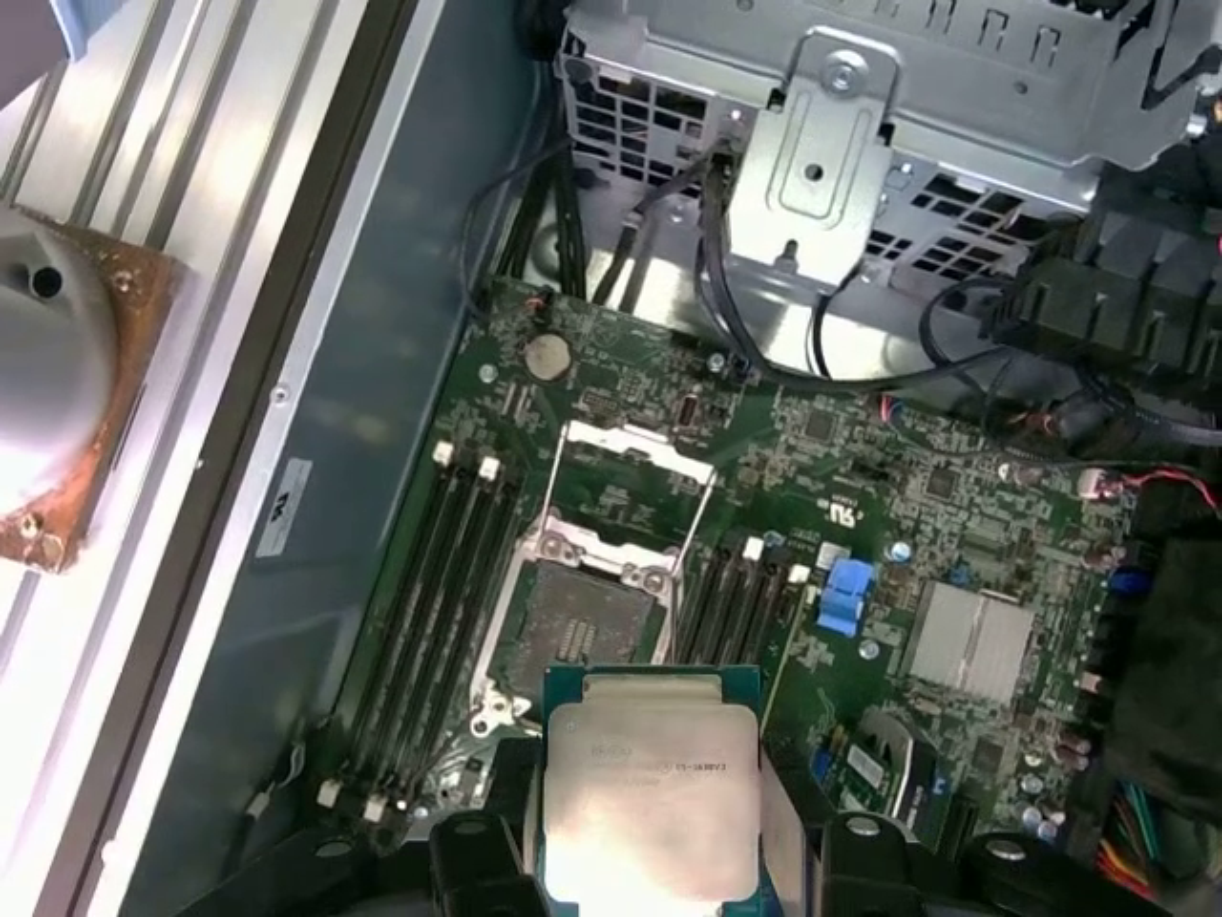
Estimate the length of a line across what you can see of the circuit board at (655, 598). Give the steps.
Real size ≈ 29.9 cm
Edges: (399, 518), (1062, 727)
Size in the image = √((1062 - 399)² + (727 - 518)²) = 695 px
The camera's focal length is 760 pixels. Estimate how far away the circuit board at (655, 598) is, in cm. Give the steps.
Distance = focal length · real size / size in the image = 760 · 29.9 / 695 = 32.7 cm
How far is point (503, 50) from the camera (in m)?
0.279
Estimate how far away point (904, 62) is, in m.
0.260
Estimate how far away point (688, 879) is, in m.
0.147
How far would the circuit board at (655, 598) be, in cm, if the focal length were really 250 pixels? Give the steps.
Distance = focal length · real size / size in the image = 250 · 29.9 / 695 = 10.8 cm
